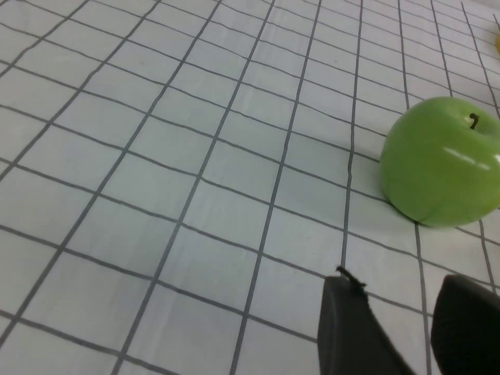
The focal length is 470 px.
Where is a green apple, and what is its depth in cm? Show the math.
Position in the image: (451, 155)
Edges: (414, 220), (482, 110)
Size in pixels = √((482 − 414)² + (220 − 110)²) = 129 px
Physical size ≈ 7.8 cm
Depth = focal length × physical size / size in pixels = 470 × 7.8 / 129 = 28.4 cm
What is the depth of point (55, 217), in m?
0.244
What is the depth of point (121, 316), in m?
0.217
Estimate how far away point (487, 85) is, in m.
0.489
